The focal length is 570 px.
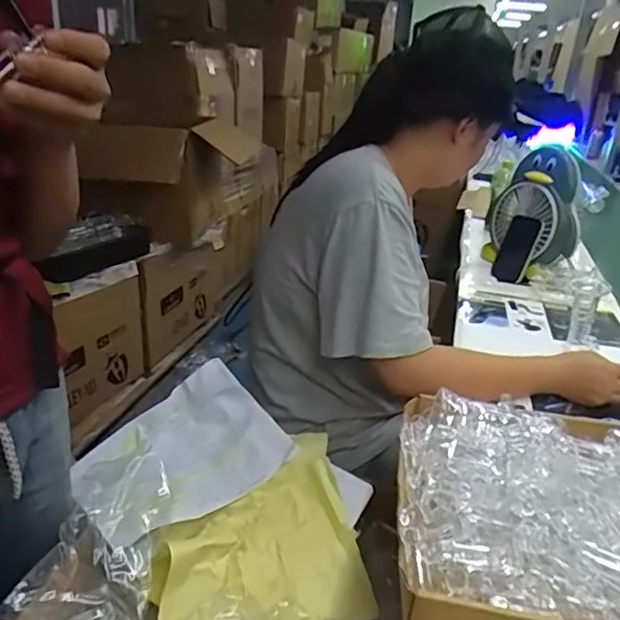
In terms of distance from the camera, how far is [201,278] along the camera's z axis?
96.84 inches

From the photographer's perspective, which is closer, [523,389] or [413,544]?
[413,544]

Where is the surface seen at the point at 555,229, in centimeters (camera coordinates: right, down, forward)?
(55.4, -18.2, 129.3)

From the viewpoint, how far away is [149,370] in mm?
2128

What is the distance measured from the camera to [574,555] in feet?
1.657

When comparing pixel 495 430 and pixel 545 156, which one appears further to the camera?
pixel 545 156

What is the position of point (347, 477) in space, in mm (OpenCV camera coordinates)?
(53, 239, 813)

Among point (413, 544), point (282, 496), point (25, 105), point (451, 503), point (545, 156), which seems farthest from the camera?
point (545, 156)

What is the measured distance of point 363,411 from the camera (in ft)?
3.247

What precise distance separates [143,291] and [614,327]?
1503 mm

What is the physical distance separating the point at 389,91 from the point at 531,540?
64.3cm

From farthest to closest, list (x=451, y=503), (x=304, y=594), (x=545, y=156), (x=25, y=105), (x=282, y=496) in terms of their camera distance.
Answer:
(x=545, y=156) → (x=282, y=496) → (x=304, y=594) → (x=451, y=503) → (x=25, y=105)

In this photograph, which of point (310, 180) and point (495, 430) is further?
point (310, 180)

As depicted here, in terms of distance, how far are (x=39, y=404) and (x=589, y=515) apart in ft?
1.867

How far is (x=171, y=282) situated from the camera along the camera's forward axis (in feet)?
7.301

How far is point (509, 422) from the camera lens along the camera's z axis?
22.18 inches

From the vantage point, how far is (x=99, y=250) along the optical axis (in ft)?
6.017

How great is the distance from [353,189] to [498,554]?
48.8 centimetres

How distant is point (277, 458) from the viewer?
33.88 inches

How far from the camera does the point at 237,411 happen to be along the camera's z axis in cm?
87.7

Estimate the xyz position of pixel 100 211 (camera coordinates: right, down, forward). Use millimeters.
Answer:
(-793, -373, 2163)

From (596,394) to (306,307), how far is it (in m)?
0.461

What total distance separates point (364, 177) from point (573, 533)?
0.506 metres
